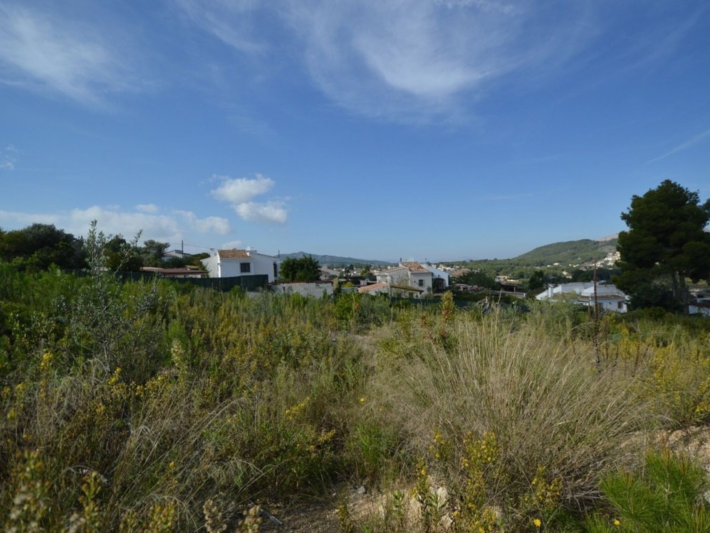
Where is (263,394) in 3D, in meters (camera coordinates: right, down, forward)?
(-0.67, 0.95, 3.08)

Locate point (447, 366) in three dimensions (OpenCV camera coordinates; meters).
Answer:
(0.68, 0.74, 3.02)

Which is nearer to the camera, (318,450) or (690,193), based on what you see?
(318,450)

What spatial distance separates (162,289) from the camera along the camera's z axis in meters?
6.33

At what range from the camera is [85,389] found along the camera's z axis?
7.47 ft

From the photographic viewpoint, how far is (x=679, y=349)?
4.69 m

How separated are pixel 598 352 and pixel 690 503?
2.58 metres

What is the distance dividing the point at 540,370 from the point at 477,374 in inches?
15.6

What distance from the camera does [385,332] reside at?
5150 millimetres

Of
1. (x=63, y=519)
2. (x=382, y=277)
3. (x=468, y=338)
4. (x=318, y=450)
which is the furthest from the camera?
(x=382, y=277)

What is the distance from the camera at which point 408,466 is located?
96.3 inches

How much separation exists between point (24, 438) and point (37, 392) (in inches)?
21.9

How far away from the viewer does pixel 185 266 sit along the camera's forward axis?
50.3 m

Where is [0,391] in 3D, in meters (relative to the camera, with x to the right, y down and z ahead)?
(-1.93, 0.68, 2.31)

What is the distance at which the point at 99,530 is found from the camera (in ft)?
4.69

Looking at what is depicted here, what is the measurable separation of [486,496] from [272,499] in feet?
3.79

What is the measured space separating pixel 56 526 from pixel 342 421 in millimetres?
1979

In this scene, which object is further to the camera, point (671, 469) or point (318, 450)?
point (318, 450)

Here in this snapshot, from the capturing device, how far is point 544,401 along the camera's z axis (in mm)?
2312

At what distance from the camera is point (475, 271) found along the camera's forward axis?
59531 millimetres

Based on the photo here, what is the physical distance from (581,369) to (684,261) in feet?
82.5

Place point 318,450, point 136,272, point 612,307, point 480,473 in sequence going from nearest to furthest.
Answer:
point 480,473 < point 318,450 < point 136,272 < point 612,307

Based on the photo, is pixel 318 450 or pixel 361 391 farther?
pixel 361 391
